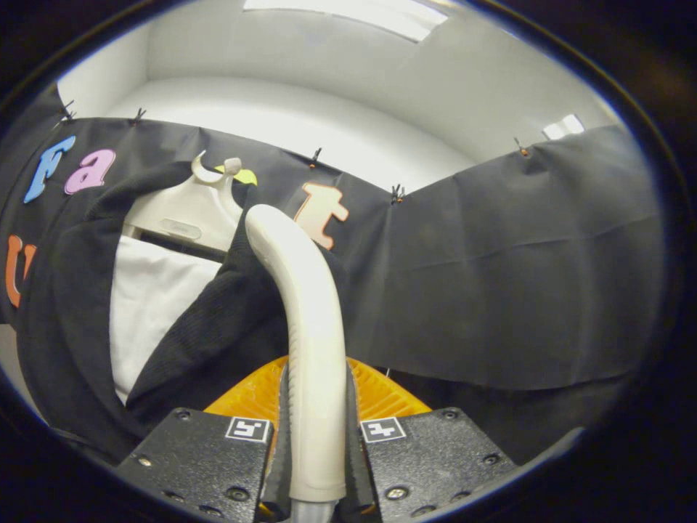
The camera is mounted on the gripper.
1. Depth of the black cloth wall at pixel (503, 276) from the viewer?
452 mm
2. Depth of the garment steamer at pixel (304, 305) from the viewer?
113 mm
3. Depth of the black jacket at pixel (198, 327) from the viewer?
143 mm
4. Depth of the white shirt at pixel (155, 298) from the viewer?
145 mm
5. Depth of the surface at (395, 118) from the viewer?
1338 mm
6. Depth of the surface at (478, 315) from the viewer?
480 mm
